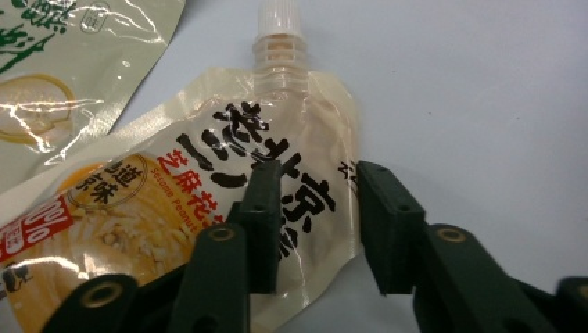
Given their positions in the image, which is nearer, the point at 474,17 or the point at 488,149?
the point at 488,149

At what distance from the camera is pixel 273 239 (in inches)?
2.87

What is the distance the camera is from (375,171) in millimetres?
89

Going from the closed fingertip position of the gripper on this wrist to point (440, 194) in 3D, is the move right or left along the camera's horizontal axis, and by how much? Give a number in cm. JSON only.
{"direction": "right", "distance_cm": 4.8}

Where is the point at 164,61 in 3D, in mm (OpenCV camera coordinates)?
(-58, -47, 135)

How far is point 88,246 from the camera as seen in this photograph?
87 millimetres

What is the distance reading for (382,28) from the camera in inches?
5.69

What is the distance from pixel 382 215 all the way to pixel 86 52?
139mm

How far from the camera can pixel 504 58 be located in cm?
14.0

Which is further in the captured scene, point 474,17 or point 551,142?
point 474,17

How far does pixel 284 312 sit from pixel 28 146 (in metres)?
0.11

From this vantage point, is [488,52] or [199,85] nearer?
[199,85]

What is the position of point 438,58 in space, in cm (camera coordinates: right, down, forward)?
(6.7, -5.0, 13.9)

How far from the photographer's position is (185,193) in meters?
0.10

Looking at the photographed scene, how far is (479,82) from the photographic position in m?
0.14

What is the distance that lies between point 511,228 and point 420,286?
2.65 inches

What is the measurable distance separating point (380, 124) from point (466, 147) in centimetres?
3.6

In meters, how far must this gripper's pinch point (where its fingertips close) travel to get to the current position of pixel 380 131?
0.04

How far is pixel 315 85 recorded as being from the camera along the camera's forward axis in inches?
4.20

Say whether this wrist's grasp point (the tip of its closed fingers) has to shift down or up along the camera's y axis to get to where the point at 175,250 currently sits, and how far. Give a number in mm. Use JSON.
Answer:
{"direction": "down", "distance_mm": 18}

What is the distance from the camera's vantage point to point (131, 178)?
0.10 metres

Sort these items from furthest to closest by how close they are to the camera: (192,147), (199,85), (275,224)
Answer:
(199,85)
(192,147)
(275,224)

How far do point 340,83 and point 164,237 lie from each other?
91 millimetres

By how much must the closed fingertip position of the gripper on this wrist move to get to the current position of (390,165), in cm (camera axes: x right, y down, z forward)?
(3.0, -0.7, 0.7)

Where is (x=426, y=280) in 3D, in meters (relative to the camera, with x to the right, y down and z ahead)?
(0.030, 0.025, 0.067)

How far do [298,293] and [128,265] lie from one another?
0.05 m

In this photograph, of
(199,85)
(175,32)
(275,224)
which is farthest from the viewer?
(175,32)
